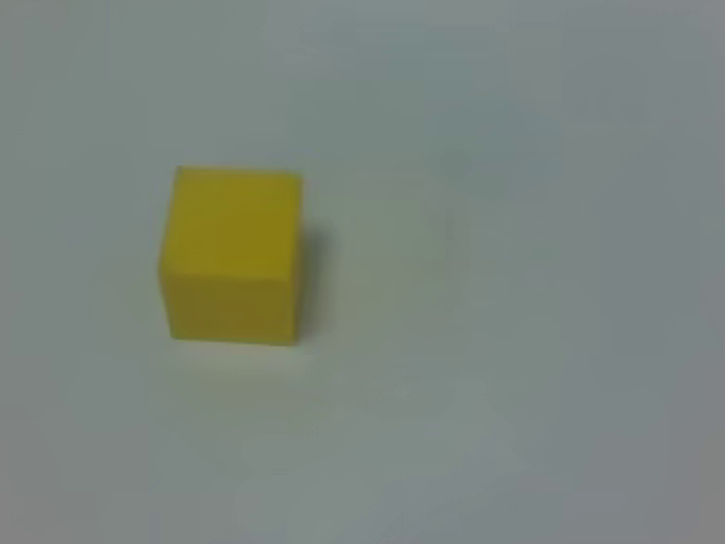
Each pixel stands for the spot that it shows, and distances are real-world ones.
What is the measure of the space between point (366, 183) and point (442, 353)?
7.1 centimetres

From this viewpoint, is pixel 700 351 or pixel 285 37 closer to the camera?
pixel 700 351

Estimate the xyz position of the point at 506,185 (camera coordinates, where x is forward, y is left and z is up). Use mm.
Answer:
(447, -49, 29)

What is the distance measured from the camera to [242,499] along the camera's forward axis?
0.377m

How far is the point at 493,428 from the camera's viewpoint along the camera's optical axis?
393 millimetres

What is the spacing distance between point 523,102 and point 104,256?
0.159 metres

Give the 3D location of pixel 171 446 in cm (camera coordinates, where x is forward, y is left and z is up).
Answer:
(38.6, 5.6, -5.1)

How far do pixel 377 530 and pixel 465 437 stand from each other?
0.039 meters

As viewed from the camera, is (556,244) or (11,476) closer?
(11,476)

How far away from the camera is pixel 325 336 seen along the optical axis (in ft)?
1.342

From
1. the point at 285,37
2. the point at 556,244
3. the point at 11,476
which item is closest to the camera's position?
the point at 11,476

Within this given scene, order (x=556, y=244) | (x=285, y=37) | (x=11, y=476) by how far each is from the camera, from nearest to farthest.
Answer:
1. (x=11, y=476)
2. (x=556, y=244)
3. (x=285, y=37)

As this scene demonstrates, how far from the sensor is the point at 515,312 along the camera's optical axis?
0.417 m

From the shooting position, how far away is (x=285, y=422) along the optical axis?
391 mm

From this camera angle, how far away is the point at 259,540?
14.56 inches

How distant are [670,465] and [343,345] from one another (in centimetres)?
10.1

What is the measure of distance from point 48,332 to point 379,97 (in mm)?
146

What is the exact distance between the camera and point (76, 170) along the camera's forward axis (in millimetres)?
444

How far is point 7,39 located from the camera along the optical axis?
0.480 m

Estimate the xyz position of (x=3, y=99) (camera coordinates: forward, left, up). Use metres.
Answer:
(0.462, 0.129, 0.062)

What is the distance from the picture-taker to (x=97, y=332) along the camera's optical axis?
407 millimetres

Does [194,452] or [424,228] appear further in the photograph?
[424,228]

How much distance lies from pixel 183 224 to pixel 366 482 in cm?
9.2
